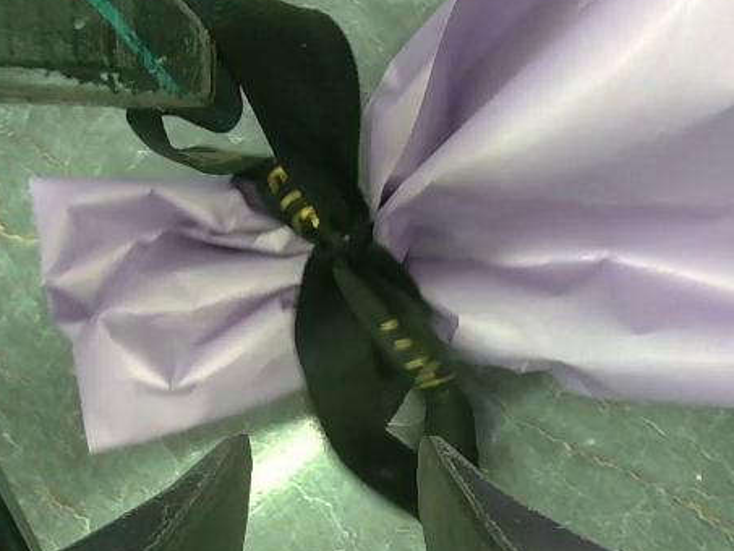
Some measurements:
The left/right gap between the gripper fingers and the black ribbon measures 11 millimeters right.
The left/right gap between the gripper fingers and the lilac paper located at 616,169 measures 74 millimeters right.
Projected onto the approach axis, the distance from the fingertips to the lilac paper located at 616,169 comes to 64 millimeters.
